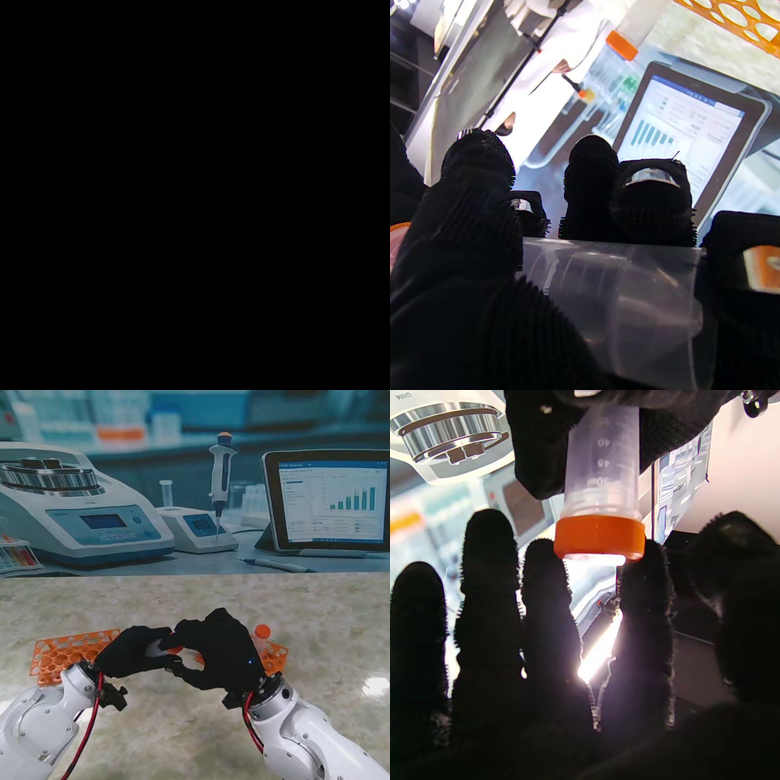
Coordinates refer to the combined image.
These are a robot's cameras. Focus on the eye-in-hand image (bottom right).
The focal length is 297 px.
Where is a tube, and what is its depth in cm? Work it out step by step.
Position in the image: (603, 460)
Edges: (565, 481), (638, 482)
Size in the image = √((638 − 565)² + (482 − 481)²) = 73 px
Actual size ≈ 2.7 cm
Depth = focal length × actual size ÷ size in the image = 297 × 2.7 ÷ 73 = 11.0 cm
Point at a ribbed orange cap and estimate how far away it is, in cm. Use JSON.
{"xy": [599, 537], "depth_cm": 10.2}
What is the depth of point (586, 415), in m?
0.106
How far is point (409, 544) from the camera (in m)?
0.636
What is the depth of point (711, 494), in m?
3.270
